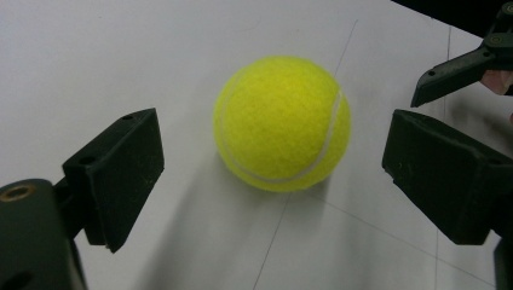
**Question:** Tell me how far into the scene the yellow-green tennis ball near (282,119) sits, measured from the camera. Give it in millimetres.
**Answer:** 103 millimetres

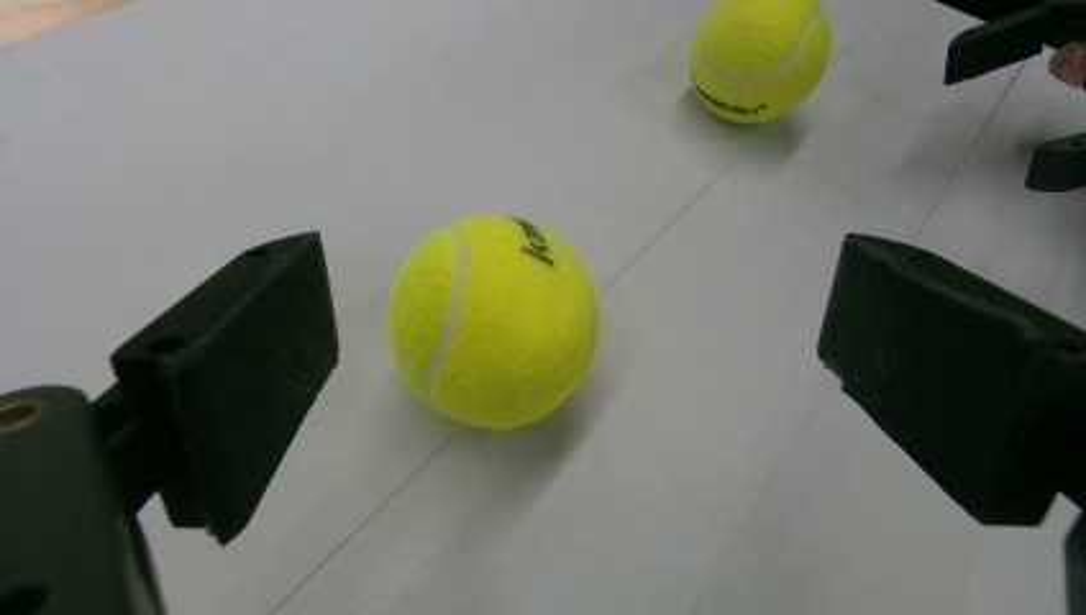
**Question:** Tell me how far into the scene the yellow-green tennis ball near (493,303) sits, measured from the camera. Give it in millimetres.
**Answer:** 146 millimetres

